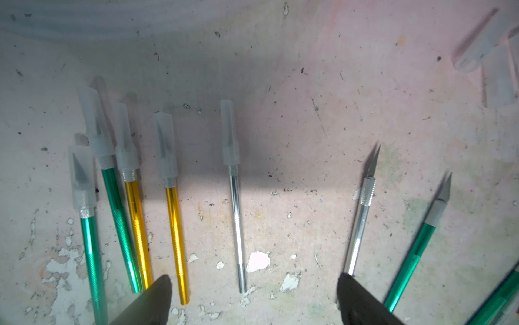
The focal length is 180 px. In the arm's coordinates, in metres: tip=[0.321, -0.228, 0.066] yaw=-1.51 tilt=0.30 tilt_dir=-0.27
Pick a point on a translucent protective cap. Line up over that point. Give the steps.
Translucent protective cap: pixel (229, 141)
Going straight down, the gripper lands at: (247, 228)
Offset right in the picture ≈ -0.012 m
Offset up in the picture ≈ 0.064 m
Picture right, in the arm's axes = (cos(yaw), sin(yaw)) = (cos(-1.51), sin(-1.51)) = (0.061, -0.998)
Picture up, in the arm's axes = (-sin(yaw), cos(yaw)) = (0.998, 0.061)
Move = offset right · picture right + offset up · picture up = -0.012 · (0.061, -0.998) + 0.064 · (0.998, 0.061) = (0.063, 0.016) m
Target = tip + move = (0.321, -0.228) + (0.063, 0.016) = (0.384, -0.212) m
Length of the move = √(0.063² + 0.016²) = 0.065 m
Lined up already (within 0.02 m)? 0.065 ≥ 0.02, so no
